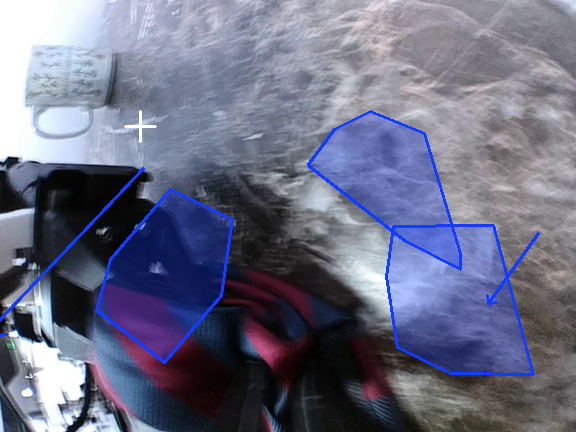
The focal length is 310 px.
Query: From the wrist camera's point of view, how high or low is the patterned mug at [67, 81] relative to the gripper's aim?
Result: 11.1 cm up
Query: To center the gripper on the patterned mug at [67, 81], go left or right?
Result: left
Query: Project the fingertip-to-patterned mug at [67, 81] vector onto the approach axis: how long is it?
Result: 27.3 cm
